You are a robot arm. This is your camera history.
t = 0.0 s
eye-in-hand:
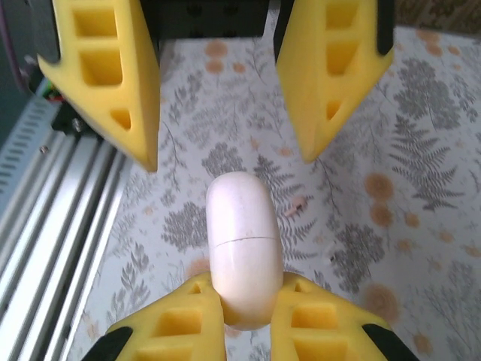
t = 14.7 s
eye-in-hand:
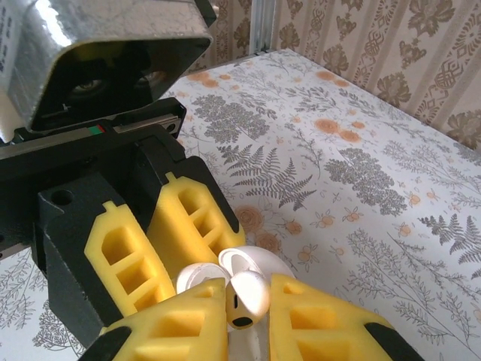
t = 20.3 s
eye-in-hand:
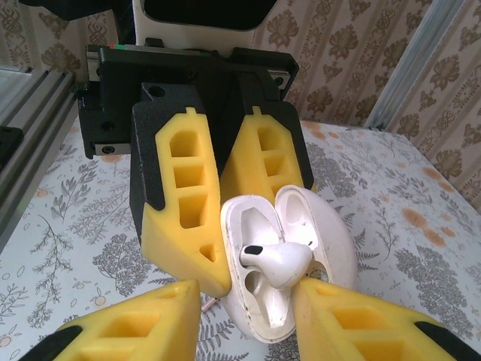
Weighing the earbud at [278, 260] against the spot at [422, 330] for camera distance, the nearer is the spot at [422, 330].
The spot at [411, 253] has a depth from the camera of 41.2 centimeters.
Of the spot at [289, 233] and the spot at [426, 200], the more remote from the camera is the spot at [426, 200].
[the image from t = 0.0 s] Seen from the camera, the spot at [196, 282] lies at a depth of 8.5 centimeters.
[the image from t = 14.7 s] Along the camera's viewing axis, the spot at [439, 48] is 45.5 centimeters out.
